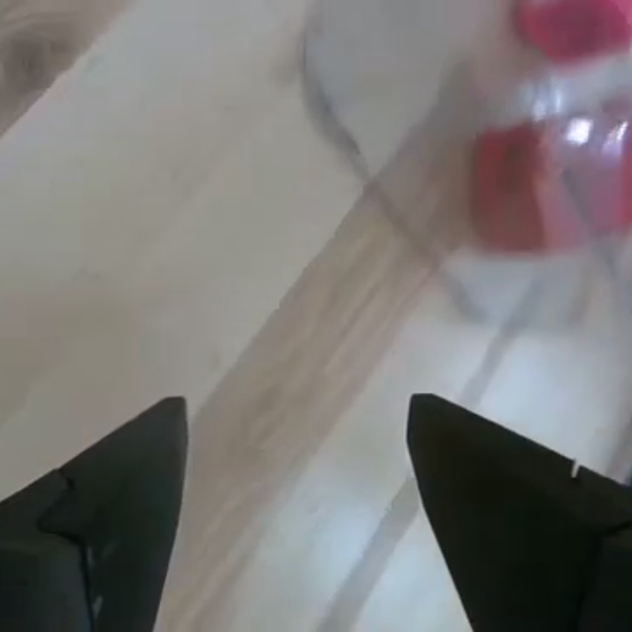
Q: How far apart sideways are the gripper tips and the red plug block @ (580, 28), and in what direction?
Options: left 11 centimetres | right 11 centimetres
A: right 11 centimetres
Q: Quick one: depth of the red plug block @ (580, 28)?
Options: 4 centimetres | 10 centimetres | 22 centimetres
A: 22 centimetres
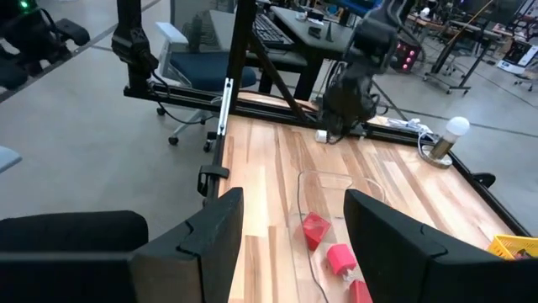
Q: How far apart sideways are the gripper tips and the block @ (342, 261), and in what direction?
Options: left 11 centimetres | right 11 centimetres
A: right 11 centimetres
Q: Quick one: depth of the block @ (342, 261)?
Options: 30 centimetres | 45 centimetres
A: 45 centimetres
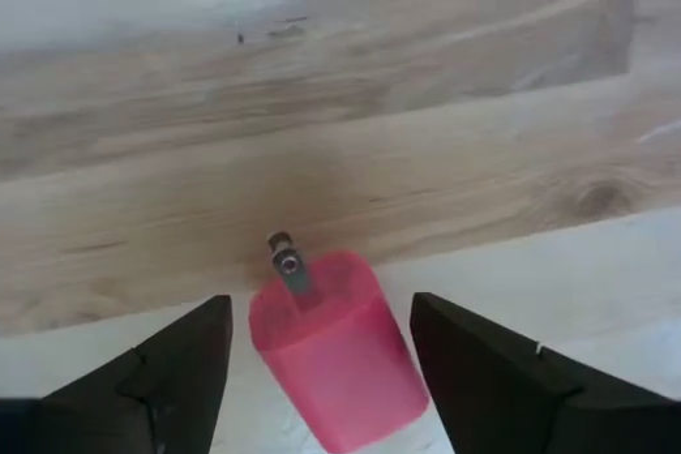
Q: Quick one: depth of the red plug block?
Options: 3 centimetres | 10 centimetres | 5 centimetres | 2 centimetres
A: 10 centimetres
